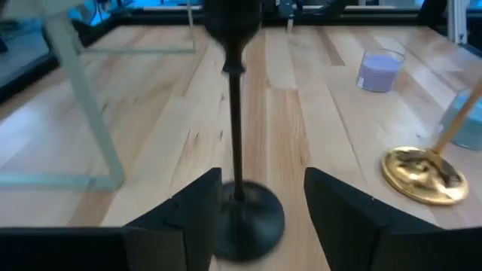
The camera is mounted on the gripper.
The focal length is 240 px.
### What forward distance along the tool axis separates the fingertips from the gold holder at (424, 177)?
8.6 centimetres.

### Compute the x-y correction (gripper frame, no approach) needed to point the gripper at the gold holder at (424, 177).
14.4 centimetres right / 4.6 centimetres down.

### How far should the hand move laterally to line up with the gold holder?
14.4 centimetres right.

